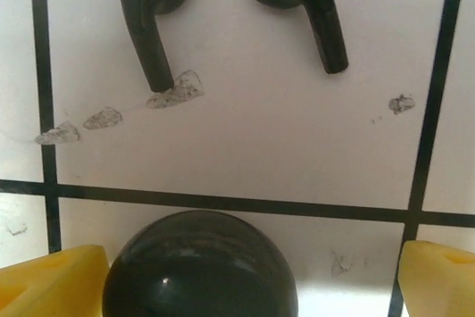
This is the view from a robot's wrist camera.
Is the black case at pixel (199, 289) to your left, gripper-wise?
yes
